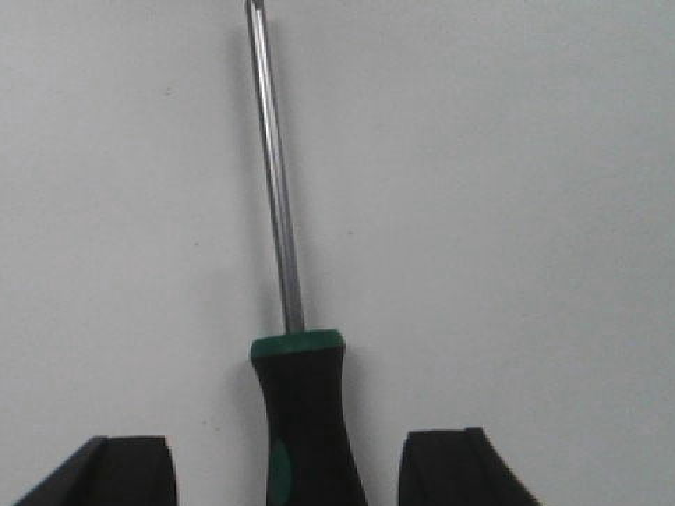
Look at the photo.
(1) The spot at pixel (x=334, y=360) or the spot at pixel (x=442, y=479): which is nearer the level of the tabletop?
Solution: The spot at pixel (x=334, y=360).
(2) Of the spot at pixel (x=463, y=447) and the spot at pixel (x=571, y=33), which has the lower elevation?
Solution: The spot at pixel (x=571, y=33).
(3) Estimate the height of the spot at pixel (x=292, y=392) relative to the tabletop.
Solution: 1.1 inches.
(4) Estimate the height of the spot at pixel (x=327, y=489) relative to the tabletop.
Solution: 1.3 inches.
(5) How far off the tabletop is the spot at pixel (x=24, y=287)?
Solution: 0.0 inches.
